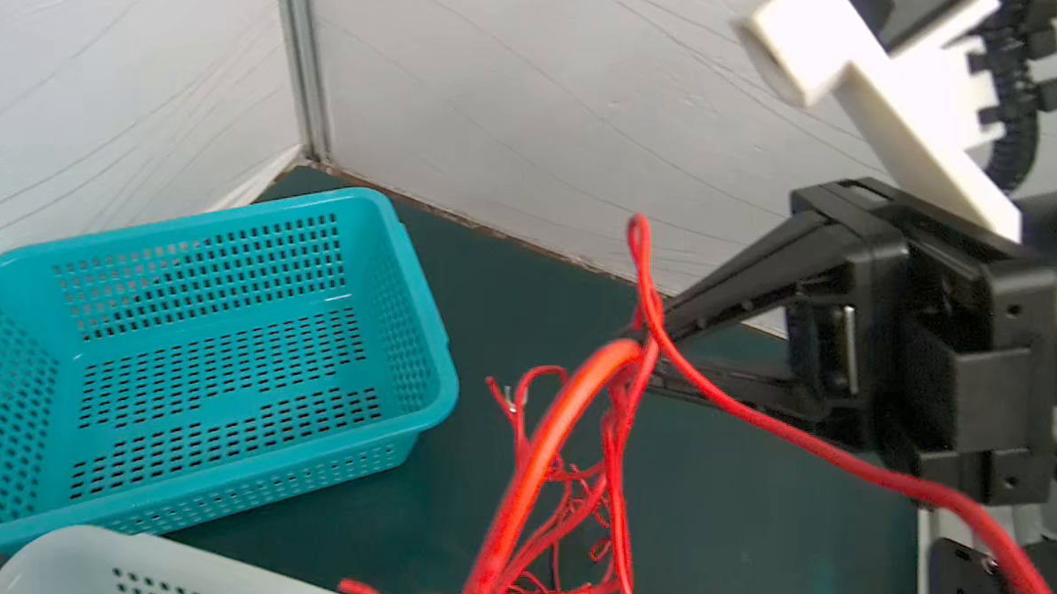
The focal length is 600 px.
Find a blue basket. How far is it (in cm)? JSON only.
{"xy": [190, 369], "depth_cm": 56.6}
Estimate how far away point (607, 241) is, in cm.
71.2
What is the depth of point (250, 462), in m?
0.39
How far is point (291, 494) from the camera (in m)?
0.47
